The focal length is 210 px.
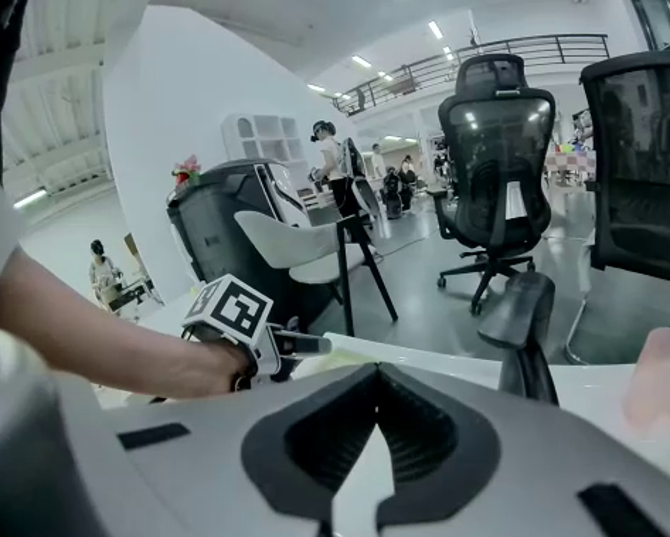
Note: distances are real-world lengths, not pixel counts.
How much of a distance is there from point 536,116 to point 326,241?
981 millimetres

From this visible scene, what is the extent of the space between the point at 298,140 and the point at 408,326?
2.840 metres

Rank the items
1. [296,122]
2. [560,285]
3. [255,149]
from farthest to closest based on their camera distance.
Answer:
[296,122] > [255,149] > [560,285]

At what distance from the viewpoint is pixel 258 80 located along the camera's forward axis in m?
2.296

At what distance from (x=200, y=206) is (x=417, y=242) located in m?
1.968

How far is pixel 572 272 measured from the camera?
819mm

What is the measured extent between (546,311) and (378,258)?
1.983 metres

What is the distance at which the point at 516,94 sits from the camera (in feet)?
1.471

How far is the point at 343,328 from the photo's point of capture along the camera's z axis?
1.240m

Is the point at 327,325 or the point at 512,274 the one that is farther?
the point at 327,325

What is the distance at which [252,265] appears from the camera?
1132 mm

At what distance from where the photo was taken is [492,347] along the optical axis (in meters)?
0.717

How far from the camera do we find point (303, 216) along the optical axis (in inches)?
57.37

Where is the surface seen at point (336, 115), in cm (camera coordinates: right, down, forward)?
(-8.1, -287.5, 352.8)

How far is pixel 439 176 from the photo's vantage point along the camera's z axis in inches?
176.31

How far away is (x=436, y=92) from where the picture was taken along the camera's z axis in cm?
372.9

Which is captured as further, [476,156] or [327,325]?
[327,325]

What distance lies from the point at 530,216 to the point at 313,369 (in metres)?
0.981

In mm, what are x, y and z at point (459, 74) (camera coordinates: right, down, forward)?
(447, -768, 554)

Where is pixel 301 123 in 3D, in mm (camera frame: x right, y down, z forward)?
(-583, -2129, 2849)

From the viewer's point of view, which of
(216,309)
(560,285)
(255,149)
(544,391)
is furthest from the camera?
(255,149)

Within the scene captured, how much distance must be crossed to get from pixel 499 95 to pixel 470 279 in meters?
1.082

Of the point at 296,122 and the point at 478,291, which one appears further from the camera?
the point at 296,122
